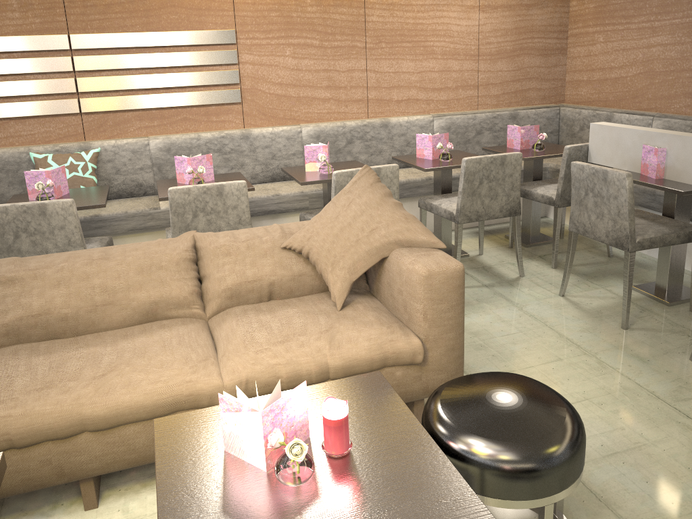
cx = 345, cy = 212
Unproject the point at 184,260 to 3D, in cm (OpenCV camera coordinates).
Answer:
(-62, 18, 230)

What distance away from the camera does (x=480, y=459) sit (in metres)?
1.42

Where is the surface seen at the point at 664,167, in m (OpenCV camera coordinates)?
(1.62, -0.23, 3.05)

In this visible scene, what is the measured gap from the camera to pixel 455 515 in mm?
1232

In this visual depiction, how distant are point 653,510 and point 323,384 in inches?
41.1

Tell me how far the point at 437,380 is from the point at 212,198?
141cm

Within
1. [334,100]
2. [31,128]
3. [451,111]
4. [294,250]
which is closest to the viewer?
[294,250]

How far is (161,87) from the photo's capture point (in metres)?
4.08

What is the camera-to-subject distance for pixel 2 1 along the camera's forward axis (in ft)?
12.1

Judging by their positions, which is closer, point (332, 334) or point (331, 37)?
point (332, 334)

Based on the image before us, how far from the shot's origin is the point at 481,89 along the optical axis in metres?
4.89

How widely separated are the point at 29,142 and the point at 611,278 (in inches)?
148

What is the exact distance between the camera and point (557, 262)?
12.5 feet

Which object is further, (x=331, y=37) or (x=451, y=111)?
(x=451, y=111)

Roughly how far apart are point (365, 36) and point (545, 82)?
167cm

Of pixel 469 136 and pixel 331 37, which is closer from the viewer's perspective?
pixel 331 37

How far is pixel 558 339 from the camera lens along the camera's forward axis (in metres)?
2.81

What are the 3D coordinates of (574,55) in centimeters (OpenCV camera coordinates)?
(191, -132, 500)

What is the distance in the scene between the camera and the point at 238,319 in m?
2.21

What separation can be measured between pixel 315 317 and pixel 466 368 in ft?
2.62

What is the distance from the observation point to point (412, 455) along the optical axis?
1.42m

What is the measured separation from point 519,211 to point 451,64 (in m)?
1.73

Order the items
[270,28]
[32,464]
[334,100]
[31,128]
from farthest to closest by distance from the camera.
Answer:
[334,100] > [270,28] > [31,128] > [32,464]
